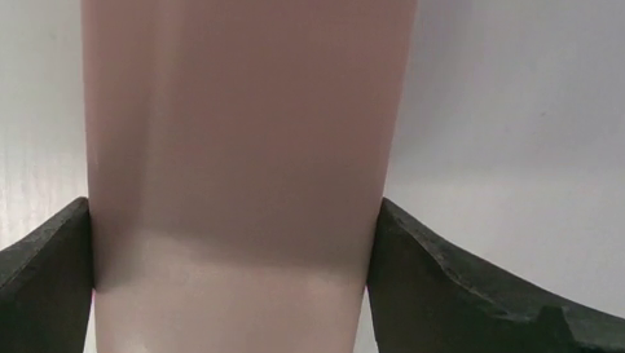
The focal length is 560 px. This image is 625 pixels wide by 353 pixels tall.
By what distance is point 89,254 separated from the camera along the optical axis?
12.8 cm

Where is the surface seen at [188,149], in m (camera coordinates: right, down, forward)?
(-0.028, -0.006, 0.123)

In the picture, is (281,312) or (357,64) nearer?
(357,64)

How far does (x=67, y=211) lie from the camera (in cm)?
12.3

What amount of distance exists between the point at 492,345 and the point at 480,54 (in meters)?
0.092

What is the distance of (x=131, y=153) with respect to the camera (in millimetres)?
122

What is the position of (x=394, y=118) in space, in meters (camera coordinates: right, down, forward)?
(0.018, -0.013, 0.126)

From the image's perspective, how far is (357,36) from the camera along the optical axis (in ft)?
0.381

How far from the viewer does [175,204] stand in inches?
5.03

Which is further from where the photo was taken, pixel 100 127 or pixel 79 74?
pixel 79 74

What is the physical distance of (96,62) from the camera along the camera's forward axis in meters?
0.114

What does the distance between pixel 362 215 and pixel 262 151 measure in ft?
0.093

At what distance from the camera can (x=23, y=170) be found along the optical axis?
0.496 ft

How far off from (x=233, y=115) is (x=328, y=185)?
0.027 meters

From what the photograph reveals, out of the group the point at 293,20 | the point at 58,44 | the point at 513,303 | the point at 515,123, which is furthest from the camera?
the point at 515,123

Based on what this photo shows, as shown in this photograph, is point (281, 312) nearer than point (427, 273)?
No

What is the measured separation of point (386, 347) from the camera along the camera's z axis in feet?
0.435

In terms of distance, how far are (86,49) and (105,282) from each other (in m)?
0.058

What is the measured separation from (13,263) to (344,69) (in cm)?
7.5

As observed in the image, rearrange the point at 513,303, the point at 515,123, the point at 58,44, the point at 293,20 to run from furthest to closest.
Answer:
the point at 515,123
the point at 58,44
the point at 293,20
the point at 513,303

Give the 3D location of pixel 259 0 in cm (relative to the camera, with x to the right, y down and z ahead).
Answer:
(-1.1, -3.6, 11.1)

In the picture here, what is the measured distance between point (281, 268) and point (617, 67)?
0.104 metres

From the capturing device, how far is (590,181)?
172 mm
